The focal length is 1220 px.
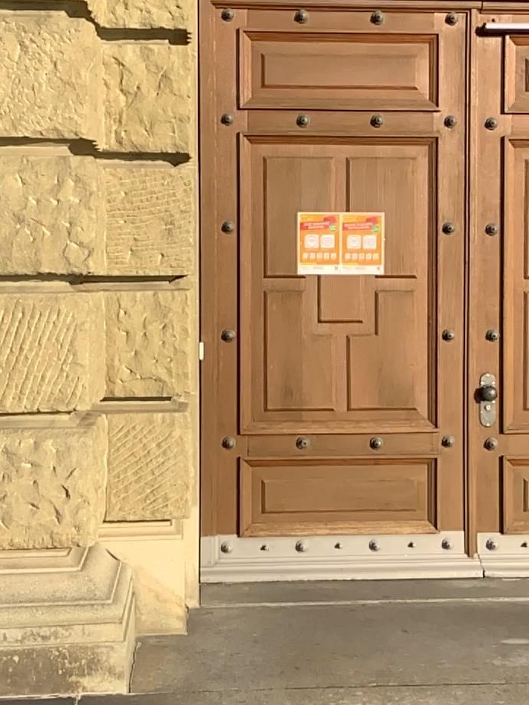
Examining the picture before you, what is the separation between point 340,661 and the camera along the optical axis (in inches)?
187

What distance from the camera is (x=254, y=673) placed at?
4.62 metres

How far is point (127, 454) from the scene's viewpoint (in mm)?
4806

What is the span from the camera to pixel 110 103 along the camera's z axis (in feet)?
15.6

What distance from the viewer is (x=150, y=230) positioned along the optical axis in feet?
16.0

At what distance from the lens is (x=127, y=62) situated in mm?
4885

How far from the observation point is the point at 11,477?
4.58 meters

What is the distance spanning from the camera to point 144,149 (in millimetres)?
4911
